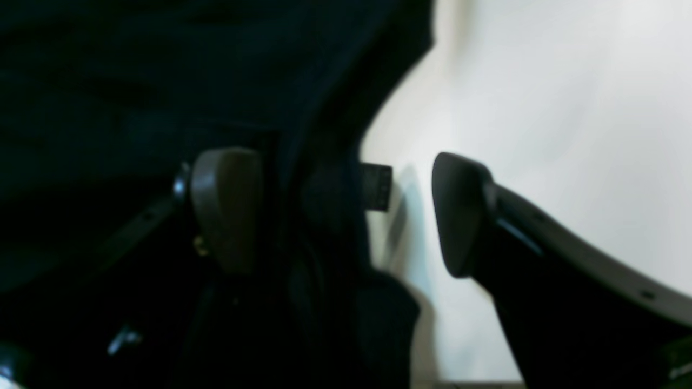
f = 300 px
From the lens, pixel (616, 38) is about 13.4 cm away.
In terms of distance to the camera, between pixel (55, 105) and pixel (667, 62) the larger belongs to pixel (667, 62).
The z-distance from the camera to the T-shirt at (325, 228) is 10.6 cm.
